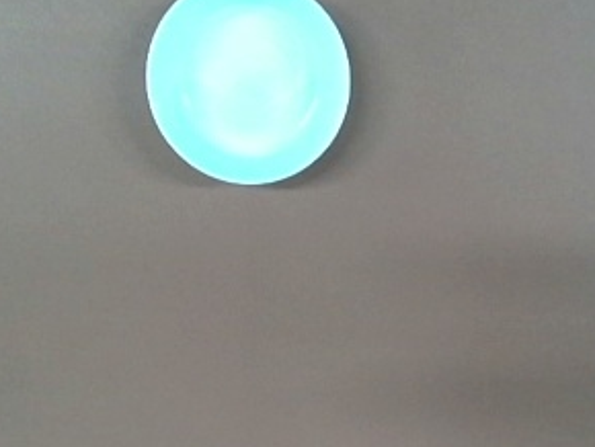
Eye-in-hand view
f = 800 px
Q: Along the viewing direction, how far away is the blue bowl near [251, 78]?
A: From the lens, the blue bowl near [251, 78] is about 20.5 in away.
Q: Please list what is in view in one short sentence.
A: A round, light blue bowl is in view on a greyish-brown surface.
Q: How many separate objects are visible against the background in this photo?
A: One object
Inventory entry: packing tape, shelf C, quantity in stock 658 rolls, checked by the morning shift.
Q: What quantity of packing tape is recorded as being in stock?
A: 658 rolls
Q: Estimate the camera's range to pixel [509, 163].
A: From the lens, pixel [509, 163] is about 21.2 in away.
Q: Are the camera and pixel [282, 64] less than 40 in apart? Write 1 for yes and 0 for no.
A: 1
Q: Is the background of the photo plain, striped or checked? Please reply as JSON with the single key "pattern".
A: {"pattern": "plain"}
